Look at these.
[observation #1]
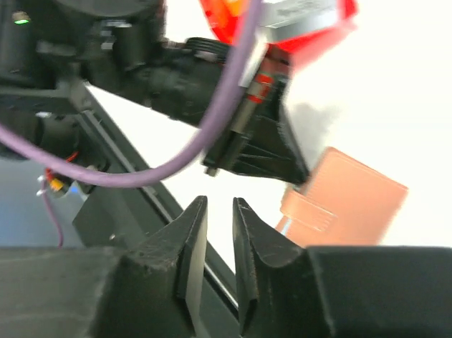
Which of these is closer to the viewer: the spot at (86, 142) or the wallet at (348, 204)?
the wallet at (348, 204)
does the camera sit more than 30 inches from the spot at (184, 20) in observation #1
no
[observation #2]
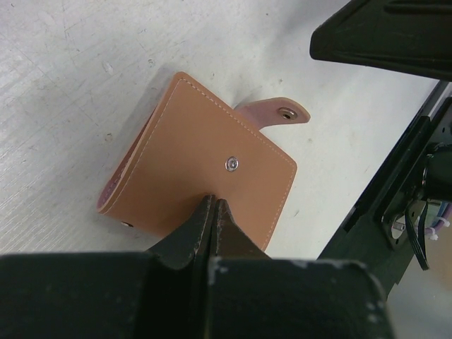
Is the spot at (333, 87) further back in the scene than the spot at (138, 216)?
yes
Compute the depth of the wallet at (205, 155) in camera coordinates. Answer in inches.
5.7 inches
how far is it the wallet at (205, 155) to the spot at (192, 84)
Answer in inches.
1.4 inches
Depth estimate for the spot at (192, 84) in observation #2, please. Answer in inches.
5.3 inches
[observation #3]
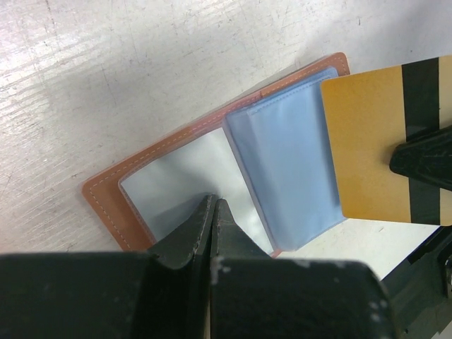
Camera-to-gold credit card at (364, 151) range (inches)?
5.6 inches
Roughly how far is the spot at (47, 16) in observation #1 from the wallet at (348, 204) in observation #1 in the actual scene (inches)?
9.5 inches
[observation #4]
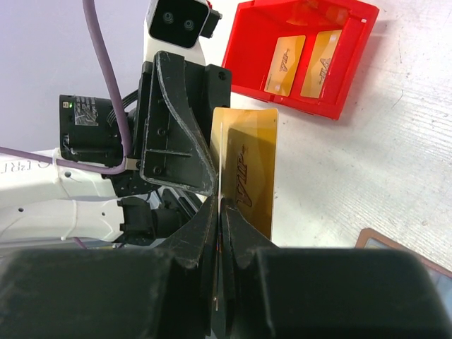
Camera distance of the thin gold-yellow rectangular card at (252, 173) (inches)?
5.3 inches
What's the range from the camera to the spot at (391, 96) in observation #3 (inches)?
4.9 inches
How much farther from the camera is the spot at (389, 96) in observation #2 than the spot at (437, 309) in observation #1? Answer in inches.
9.2 inches
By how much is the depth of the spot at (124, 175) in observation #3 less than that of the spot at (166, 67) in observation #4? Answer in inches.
2.4 inches
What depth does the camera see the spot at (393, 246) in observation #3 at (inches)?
9.9 inches
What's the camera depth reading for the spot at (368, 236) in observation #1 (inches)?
9.0 inches
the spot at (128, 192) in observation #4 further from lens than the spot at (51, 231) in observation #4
no
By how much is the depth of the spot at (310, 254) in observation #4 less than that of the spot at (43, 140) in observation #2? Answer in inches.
3.4 inches
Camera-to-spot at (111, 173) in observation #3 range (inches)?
5.1 inches
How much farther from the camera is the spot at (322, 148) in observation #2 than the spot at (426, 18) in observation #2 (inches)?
4.5 inches
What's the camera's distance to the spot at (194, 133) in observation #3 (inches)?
5.6 inches
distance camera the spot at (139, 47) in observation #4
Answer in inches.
27.3 inches
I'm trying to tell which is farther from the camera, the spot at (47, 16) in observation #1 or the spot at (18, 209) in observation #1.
the spot at (18, 209) in observation #1
